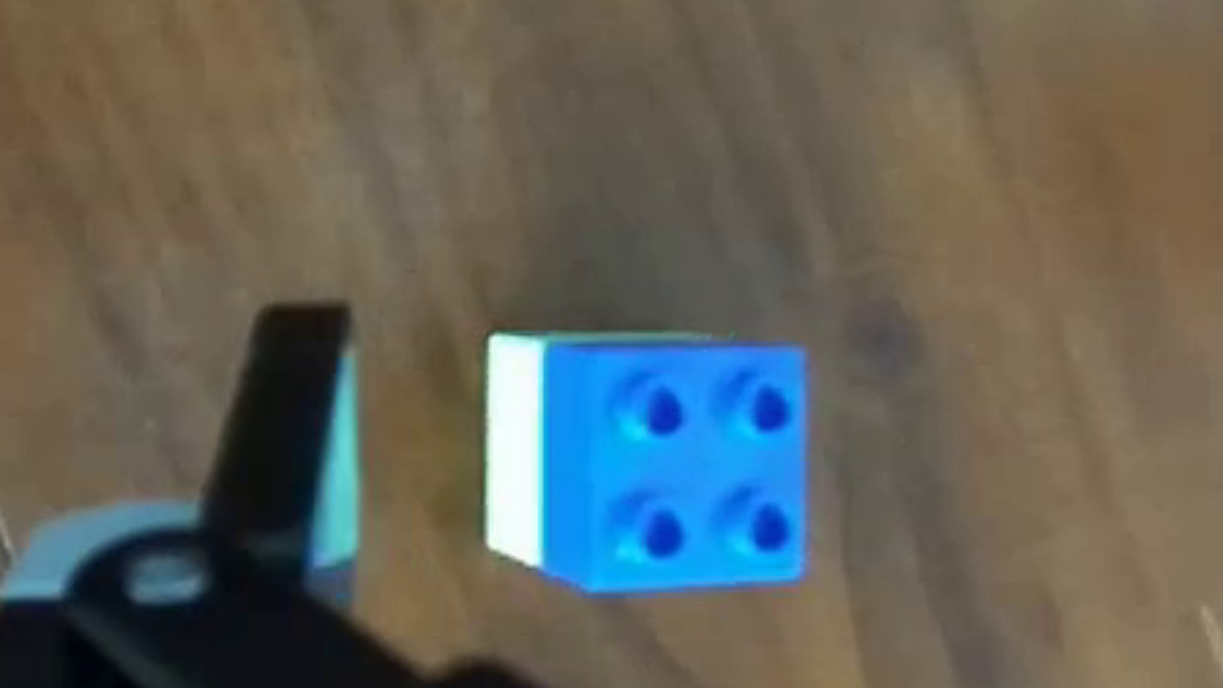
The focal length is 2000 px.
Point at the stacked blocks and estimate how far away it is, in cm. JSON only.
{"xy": [670, 465], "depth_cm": 26.3}
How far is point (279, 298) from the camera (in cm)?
28.8
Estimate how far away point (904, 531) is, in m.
0.323
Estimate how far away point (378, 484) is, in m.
0.292
